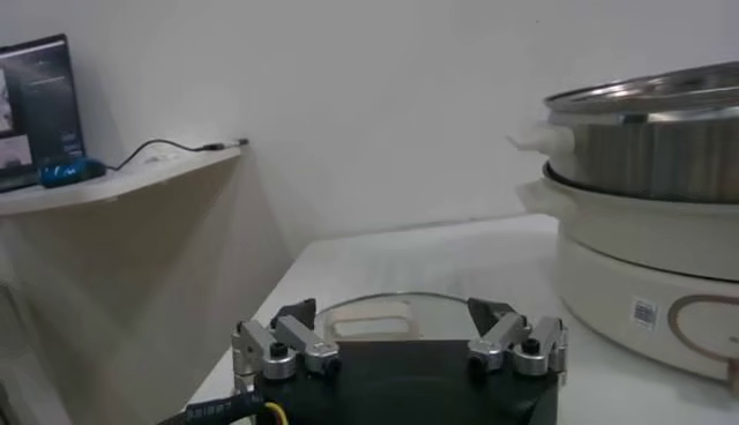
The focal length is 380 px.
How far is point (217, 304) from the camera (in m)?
0.85
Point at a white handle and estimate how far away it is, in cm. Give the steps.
Position in the image: (547, 139)
Endpoints: (519, 134), (574, 145)
Apparent size = sqrt((574 - 519)**2 + (145 - 134)**2) = 56 px
Physical size ~ 4.8 cm
Depth = focal length * physical size / apparent size = 380 * 4.8 / 56 = 32.6 cm
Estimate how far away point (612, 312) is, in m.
0.33
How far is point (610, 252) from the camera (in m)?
0.32
